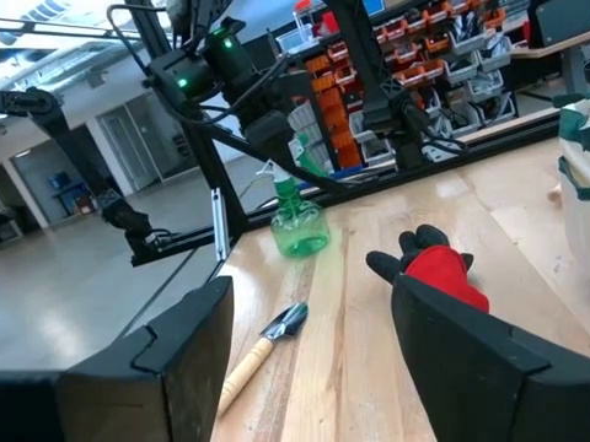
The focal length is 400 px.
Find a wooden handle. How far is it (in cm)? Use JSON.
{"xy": [239, 378], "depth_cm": 38.1}
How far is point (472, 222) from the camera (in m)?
0.501
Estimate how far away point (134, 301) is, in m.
2.854
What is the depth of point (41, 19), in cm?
418.1
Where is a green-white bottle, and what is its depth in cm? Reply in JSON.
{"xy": [299, 226], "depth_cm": 60.8}
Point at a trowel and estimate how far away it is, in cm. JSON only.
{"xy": [285, 325], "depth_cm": 44.0}
